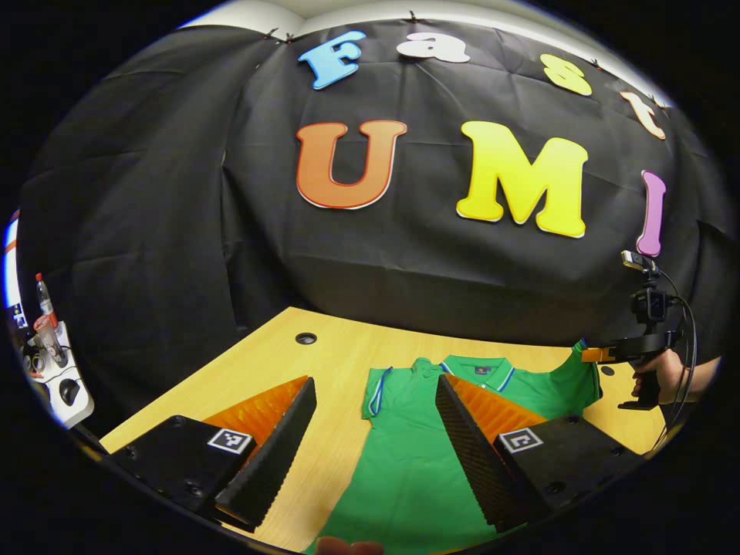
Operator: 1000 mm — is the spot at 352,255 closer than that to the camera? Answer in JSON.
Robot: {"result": true}
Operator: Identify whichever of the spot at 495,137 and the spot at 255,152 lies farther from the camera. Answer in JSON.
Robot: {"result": "spot at 255,152"}
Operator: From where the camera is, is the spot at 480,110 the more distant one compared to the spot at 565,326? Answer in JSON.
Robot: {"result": false}
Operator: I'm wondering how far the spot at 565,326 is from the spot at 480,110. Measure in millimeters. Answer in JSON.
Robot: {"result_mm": 682}
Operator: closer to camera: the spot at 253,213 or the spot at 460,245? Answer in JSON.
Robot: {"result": "spot at 460,245"}
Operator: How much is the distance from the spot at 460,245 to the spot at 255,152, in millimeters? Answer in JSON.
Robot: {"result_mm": 638}
